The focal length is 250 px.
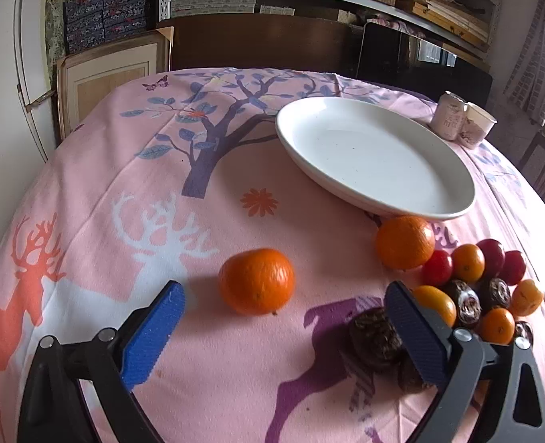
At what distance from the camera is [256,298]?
0.417ft

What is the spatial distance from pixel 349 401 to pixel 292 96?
1.446 ft

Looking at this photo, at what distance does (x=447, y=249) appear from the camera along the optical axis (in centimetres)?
19.8

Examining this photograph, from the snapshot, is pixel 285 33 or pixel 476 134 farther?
pixel 285 33

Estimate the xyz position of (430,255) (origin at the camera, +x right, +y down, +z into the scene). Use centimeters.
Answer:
(11.3, 2.5, 15.0)

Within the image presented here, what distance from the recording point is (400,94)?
0.509m

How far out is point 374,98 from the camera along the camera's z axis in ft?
1.492

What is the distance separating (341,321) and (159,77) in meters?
0.574

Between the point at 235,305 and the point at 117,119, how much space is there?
0.329 m

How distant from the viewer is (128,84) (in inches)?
16.95

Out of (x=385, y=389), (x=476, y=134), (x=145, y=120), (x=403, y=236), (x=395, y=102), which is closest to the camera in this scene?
(x=385, y=389)

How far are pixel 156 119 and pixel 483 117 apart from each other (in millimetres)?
575

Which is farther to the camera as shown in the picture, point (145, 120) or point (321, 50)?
point (321, 50)

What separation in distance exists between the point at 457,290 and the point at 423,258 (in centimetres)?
4.6

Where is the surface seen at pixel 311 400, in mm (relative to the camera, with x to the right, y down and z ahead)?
(22, 105, 115)

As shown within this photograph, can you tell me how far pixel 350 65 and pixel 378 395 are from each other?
1251mm

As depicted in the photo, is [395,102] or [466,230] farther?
[395,102]

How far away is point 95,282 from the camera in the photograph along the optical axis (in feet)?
0.464

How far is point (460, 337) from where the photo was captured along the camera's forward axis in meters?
0.059

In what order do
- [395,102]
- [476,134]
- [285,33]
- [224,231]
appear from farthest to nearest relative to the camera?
1. [285,33]
2. [395,102]
3. [476,134]
4. [224,231]

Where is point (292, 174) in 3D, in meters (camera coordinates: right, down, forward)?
(0.020, -0.047, 0.245)

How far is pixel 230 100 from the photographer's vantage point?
359mm

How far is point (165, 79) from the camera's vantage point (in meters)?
0.429
